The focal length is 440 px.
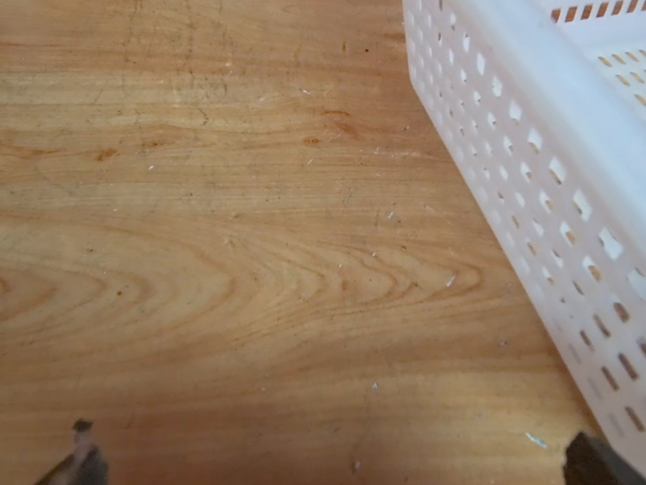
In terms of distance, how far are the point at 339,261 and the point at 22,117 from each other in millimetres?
170

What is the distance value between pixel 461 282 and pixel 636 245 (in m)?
0.10

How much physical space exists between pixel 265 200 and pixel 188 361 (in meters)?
0.07

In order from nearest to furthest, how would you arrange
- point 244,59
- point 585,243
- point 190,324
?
point 585,243 < point 190,324 < point 244,59

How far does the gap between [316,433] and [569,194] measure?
0.10 m

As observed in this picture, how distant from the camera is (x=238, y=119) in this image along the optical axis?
0.711ft

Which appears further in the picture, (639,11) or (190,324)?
(639,11)

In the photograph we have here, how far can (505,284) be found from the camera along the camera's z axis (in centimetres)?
17.7

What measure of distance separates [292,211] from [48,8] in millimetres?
205

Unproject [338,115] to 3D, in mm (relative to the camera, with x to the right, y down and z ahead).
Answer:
(8, -60, 221)

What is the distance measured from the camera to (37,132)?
0.21m

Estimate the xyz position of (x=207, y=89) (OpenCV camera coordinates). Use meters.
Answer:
(-0.060, -0.075, 0.227)

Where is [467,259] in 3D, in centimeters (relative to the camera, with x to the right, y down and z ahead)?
(5.9, 0.6, 18.2)

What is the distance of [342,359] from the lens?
16.0 cm

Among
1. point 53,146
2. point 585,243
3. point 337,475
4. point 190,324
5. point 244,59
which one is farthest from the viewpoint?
point 244,59

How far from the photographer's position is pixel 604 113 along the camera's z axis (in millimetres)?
86

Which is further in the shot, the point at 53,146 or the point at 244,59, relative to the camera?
the point at 244,59

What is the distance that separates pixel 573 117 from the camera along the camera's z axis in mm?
89

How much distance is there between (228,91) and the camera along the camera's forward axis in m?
0.23

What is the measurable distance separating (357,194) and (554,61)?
10.9 centimetres

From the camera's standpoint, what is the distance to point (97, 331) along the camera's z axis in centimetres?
16.1

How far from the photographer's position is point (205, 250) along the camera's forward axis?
179mm
